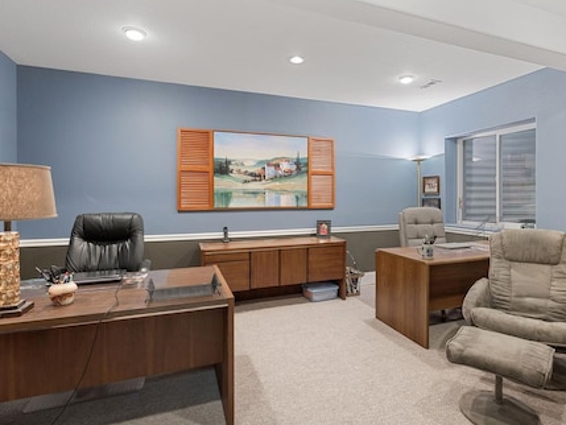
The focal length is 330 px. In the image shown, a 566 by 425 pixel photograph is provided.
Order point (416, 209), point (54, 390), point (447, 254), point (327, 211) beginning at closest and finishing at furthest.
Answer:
1. point (54, 390)
2. point (447, 254)
3. point (416, 209)
4. point (327, 211)

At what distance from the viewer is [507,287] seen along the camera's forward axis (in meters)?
2.39

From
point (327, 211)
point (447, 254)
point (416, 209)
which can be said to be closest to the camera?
point (447, 254)

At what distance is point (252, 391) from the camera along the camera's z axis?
7.45 ft

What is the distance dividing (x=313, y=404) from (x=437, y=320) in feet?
6.26

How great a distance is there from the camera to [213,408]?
213cm

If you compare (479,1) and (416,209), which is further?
(416,209)

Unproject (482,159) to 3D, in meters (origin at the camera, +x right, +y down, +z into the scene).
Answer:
(2.75, -0.74, 4.36)

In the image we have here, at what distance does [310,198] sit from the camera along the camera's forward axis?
454 centimetres

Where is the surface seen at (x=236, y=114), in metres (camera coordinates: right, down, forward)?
(-0.56, -1.25, 4.20)

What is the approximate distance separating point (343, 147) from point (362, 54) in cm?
176

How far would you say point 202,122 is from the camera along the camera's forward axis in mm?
4070

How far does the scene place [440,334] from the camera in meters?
3.01

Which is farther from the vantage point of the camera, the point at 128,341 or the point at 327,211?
the point at 327,211

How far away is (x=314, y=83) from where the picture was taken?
152 inches

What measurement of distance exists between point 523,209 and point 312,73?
3.00 metres

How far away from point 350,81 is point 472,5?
176 centimetres

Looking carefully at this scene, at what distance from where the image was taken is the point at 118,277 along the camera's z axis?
2.23m

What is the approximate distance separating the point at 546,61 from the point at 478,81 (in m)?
1.23

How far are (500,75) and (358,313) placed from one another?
3.06 meters

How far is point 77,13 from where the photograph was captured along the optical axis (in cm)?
248

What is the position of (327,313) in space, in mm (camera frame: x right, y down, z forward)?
(506, 1090, 3652)

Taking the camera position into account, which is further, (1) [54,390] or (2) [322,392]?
(2) [322,392]
